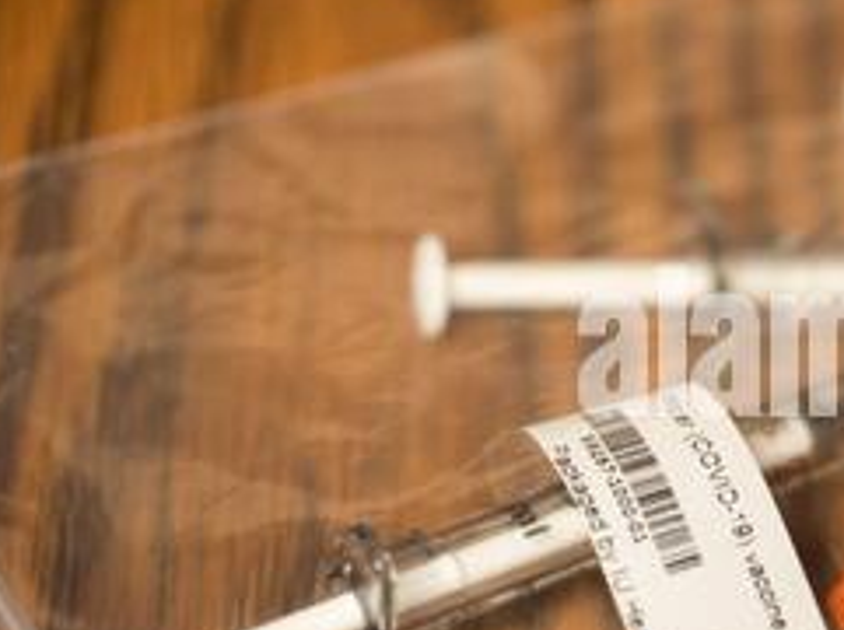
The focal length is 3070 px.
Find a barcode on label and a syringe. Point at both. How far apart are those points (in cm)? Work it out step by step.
Barcode on label: at (649, 491), depth ≈ 27.7 cm
Syringe: at (558, 530), depth ≈ 28.5 cm
Difference across the image ≈ 1.0 cm
Depth difference = 28.5 - 27.7 = 0.8 cm
Straight-line distance = √(difference across the image² + depth difference²) = √(1.0² + 0.8²) = 1.3 cm
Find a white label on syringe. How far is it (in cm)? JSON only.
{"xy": [719, 617], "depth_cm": 27.6}
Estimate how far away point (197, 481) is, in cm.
29.3
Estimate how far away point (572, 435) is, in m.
0.282
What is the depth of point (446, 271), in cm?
31.9
